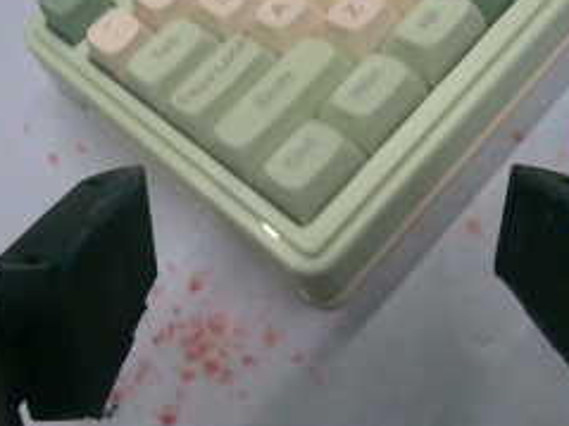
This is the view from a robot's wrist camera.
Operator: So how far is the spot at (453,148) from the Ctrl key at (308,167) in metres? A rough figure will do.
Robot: 0.04 m
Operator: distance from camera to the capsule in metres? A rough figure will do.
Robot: I can't see the capsule here.
